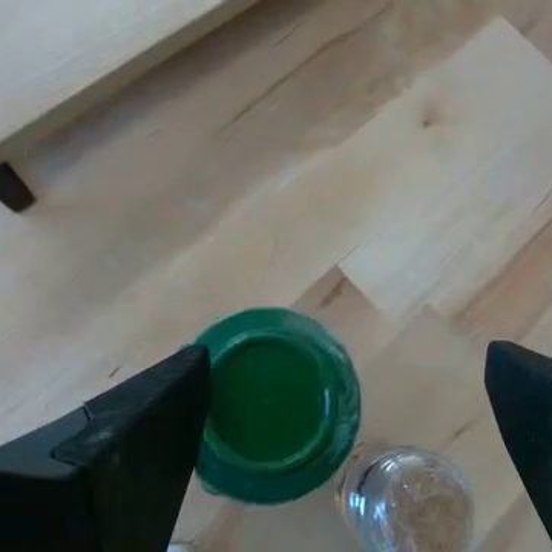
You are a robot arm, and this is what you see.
up or down, tool frame, gripper line to the green-lidded spice jar at <269, 402>, how far Answer: Down 10 millimetres
You're trying to reach the green-lidded spice jar at <269, 402>. Move left or right? Answer: Left
